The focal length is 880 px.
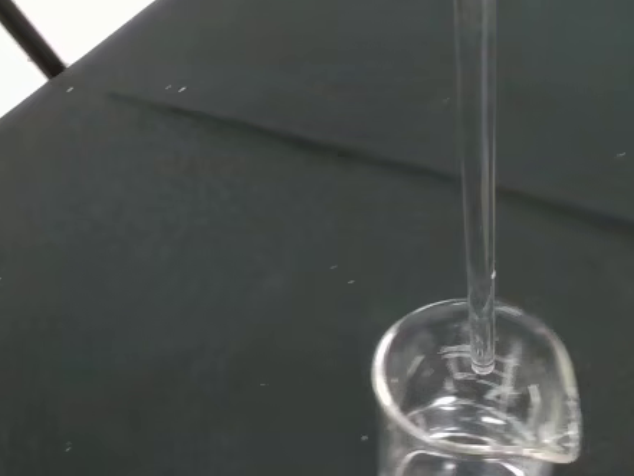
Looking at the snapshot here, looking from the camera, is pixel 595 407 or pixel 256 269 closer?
pixel 595 407

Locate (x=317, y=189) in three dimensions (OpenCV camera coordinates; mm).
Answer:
(0, -30, 530)

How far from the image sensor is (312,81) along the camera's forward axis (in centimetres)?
61.6

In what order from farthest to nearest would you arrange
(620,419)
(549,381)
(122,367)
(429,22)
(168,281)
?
(429,22)
(168,281)
(122,367)
(620,419)
(549,381)

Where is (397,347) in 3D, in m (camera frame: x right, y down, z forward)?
(0.030, 0.041, 0.326)

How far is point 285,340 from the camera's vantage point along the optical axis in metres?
0.445

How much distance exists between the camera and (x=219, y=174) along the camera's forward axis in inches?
21.49

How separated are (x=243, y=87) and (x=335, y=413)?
0.283 m

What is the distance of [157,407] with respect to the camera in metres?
0.421

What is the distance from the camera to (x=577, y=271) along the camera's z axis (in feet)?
1.536

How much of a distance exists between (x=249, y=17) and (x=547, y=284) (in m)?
0.344

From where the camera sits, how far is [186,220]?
51.7cm

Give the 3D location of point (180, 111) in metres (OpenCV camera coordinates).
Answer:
(-0.092, -0.086, 0.597)

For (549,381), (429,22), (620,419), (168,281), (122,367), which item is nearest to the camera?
(549,381)

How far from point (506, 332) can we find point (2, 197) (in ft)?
1.117

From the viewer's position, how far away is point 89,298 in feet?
1.558

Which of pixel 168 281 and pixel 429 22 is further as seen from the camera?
pixel 429 22

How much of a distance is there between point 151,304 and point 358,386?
0.123m

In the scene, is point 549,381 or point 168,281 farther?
point 168,281

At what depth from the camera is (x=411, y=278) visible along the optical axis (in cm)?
47.1

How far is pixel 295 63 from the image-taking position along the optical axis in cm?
63.3

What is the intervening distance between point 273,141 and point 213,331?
16.1 centimetres

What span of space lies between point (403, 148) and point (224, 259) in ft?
0.464
